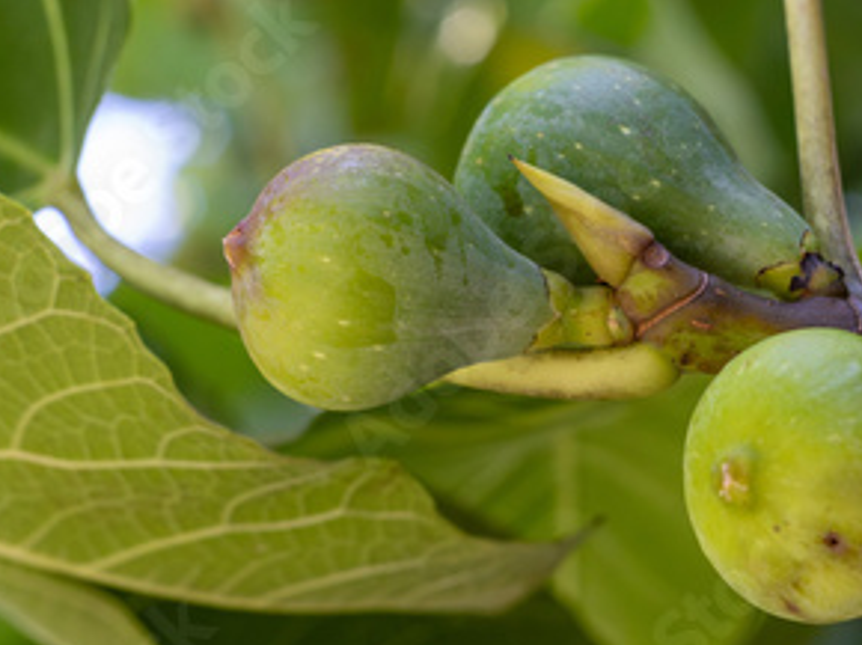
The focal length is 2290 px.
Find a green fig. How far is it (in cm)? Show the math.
Pixel: (628, 173)
Endpoints: (480, 120), (812, 242)
Size in the image = sqrt((812 - 480)^2 + (242 - 120)^2) = 354 px
True size ≈ 5.3 cm
Distance = focal length * true size / size in the image = 2290 * 5.3 / 354 = 34.3 cm
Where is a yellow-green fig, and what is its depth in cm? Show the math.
Pixel: (376, 280)
Endpoints: (227, 257), (554, 307)
Size in the image = sqrt((554 - 227)^2 + (307 - 257)^2) = 331 px
True size ≈ 4.5 cm
Distance = focal length * true size / size in the image = 2290 * 4.5 / 331 = 31.1 cm
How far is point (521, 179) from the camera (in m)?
0.340
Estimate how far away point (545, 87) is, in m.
0.344
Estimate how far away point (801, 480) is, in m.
0.294
